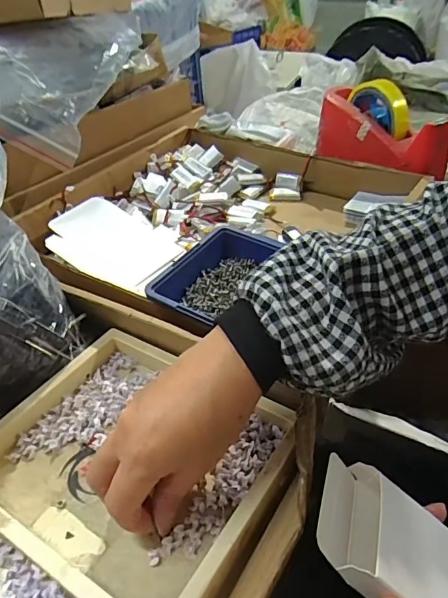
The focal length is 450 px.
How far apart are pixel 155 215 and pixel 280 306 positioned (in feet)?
1.169

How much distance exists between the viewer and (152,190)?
58.6 centimetres

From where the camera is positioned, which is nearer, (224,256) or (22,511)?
(22,511)

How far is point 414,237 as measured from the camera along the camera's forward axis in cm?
26.8

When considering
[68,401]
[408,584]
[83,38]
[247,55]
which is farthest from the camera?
[247,55]

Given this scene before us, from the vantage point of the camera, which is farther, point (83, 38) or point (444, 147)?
point (83, 38)

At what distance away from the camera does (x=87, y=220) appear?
51.6cm

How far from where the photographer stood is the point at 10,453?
0.329 meters

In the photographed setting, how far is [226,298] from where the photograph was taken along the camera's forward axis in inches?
16.22

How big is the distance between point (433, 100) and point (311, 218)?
1087 mm

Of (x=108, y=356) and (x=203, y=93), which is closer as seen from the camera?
(x=108, y=356)

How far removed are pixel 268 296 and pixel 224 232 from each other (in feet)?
0.673

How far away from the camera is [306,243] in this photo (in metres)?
0.290

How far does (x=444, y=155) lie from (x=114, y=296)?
407 mm

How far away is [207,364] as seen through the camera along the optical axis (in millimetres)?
254

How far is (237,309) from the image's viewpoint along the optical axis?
0.891ft

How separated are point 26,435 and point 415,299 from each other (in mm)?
293

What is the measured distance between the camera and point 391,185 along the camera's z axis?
1.821 feet

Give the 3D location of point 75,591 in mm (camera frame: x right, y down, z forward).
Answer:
(-80, 158, 236)

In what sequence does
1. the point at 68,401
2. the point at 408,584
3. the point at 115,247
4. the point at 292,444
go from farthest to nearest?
1. the point at 115,247
2. the point at 68,401
3. the point at 292,444
4. the point at 408,584

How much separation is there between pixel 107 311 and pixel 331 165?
360mm

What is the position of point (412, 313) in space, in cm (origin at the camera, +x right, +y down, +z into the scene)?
(11.5, 0.9, 26.6)

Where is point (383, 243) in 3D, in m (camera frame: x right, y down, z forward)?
(0.098, -0.034, 0.271)
